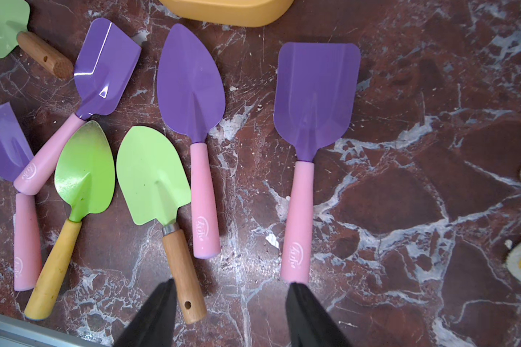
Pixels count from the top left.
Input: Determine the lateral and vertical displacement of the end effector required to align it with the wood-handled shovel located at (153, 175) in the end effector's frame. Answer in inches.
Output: 3.4 in to the left; 2.0 in down
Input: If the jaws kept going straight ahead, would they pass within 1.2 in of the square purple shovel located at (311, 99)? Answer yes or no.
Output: no
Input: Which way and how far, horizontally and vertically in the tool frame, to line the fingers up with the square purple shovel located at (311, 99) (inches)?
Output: 2.9 in to the right; 1.1 in up
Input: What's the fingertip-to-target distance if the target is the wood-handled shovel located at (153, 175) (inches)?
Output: about 7.7 in
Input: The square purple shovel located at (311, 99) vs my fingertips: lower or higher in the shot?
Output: higher
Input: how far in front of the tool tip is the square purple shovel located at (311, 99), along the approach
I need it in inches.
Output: about 6.4 in
